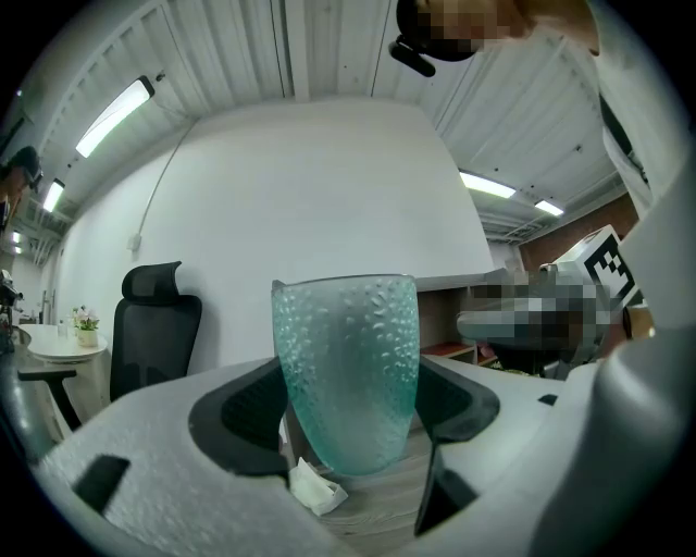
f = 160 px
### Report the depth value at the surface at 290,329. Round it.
8 cm

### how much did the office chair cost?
can't tell from the photo

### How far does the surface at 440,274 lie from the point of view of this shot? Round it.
63 cm

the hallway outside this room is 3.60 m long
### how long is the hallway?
3.60 m

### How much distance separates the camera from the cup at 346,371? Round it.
6 cm

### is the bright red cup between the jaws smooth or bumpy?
bumpy, but it's teal, not red

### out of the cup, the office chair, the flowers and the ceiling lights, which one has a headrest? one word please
chair

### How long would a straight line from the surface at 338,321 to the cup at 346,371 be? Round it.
2 cm

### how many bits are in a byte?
eight bits

